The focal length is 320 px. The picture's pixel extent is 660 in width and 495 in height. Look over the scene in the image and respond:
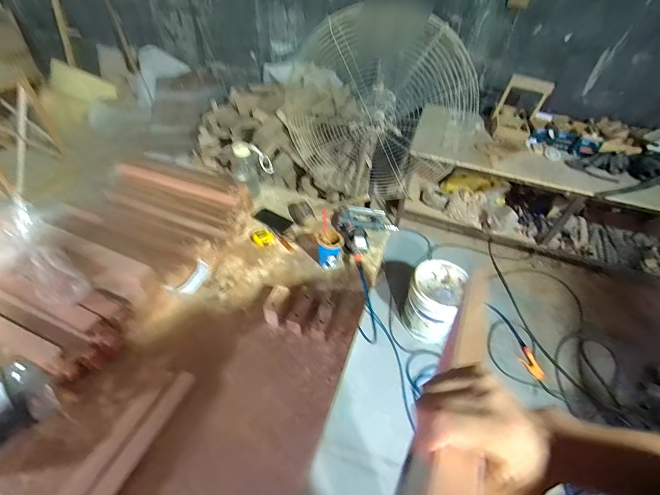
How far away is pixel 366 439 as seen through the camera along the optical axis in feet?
4.695

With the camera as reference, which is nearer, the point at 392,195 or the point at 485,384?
the point at 485,384

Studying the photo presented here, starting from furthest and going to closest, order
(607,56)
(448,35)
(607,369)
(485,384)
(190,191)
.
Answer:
(607,56) → (607,369) → (190,191) → (448,35) → (485,384)

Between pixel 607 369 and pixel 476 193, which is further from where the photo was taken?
pixel 476 193

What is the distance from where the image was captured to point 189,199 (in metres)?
1.179

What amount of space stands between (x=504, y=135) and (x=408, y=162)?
0.647 metres

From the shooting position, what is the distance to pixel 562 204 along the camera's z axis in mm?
2074

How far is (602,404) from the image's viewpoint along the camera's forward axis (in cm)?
153.0

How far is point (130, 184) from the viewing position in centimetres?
123.7

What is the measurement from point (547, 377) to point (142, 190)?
6.798ft

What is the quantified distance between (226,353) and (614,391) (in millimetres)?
1907

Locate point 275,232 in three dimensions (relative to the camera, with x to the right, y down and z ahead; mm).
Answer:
(-208, -58, 1211)

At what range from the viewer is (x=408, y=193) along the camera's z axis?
7.080 feet

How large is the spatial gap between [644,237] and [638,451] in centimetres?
232.7

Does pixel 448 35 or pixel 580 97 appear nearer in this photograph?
pixel 448 35

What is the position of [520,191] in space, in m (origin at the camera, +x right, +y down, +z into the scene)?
(1.349, -0.395, 2.238)

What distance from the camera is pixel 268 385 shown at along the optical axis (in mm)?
829

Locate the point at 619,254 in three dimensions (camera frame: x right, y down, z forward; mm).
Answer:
(1818, 43, 1980)

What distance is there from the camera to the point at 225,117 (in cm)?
200.4

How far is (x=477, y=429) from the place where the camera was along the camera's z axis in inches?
9.00

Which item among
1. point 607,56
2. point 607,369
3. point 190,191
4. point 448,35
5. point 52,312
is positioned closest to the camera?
point 52,312

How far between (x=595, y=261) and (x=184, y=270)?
2.355 metres

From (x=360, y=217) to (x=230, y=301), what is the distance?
0.599 m
